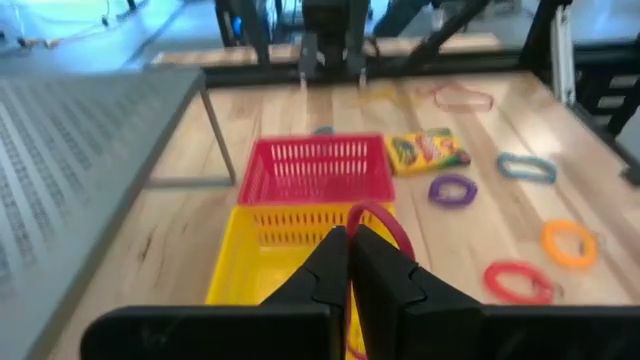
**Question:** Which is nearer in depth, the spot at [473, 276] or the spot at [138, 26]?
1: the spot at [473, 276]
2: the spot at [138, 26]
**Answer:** 1

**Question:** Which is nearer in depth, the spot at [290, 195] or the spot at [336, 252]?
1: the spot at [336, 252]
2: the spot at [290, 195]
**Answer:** 1

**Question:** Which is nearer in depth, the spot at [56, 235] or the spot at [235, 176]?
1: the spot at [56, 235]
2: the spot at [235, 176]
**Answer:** 1

